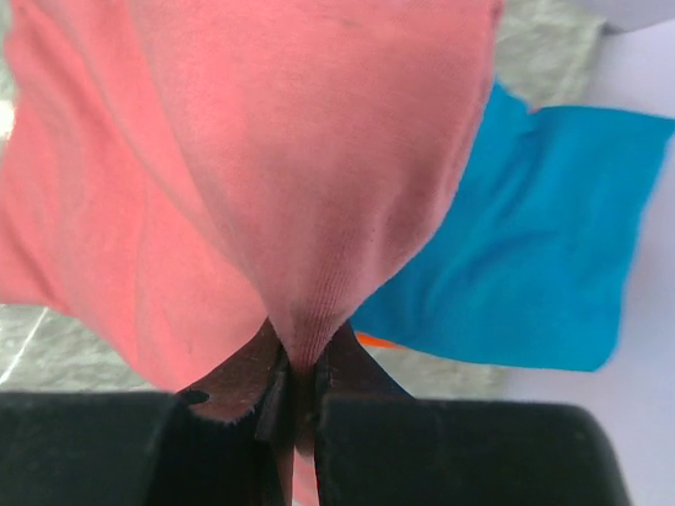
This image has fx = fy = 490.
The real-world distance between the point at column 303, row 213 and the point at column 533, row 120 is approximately 291 mm.
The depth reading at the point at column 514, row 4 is 394 mm.
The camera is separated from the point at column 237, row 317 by 179 mm.
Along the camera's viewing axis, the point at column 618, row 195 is 356 mm out.
